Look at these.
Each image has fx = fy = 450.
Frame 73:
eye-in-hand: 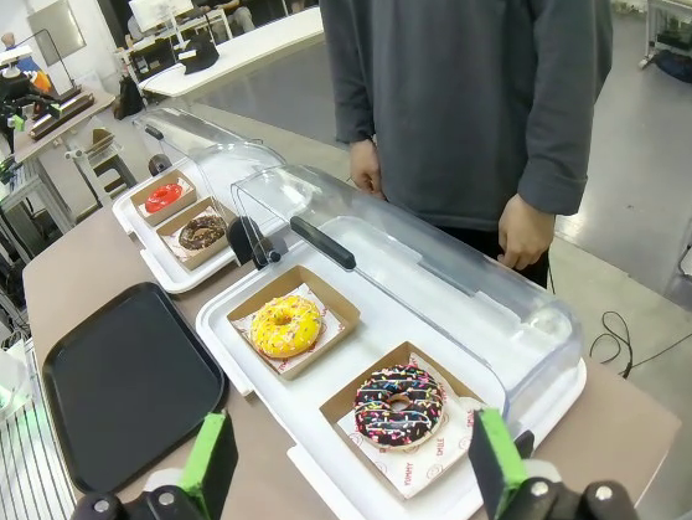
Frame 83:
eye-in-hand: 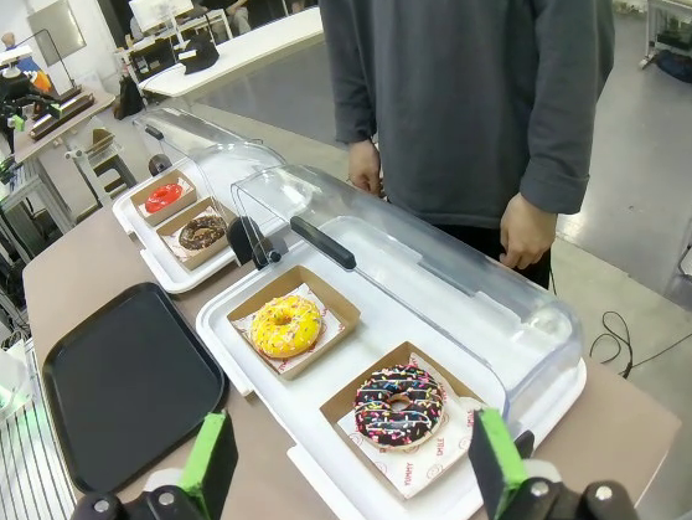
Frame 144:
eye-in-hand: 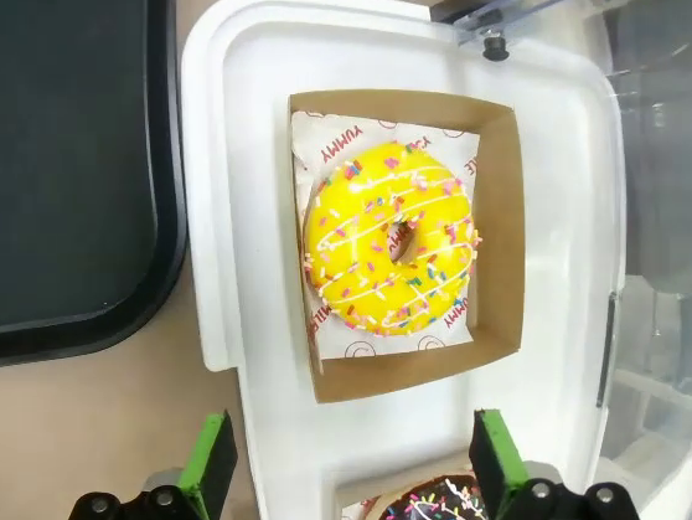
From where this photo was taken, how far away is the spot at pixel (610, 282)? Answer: Looks like 30.5 centimeters.
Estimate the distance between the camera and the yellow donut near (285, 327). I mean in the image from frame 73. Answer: 55.0 centimeters, roughly.
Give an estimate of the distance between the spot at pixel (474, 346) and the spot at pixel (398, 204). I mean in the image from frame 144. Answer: That's roughly 10.4 centimeters.
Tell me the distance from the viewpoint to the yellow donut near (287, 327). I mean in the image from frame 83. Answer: Looks like 54.9 centimeters.
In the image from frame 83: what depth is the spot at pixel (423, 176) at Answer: 69.7 centimeters.
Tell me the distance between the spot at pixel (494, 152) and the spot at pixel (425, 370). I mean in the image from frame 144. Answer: My estimate is 12.9 centimeters.
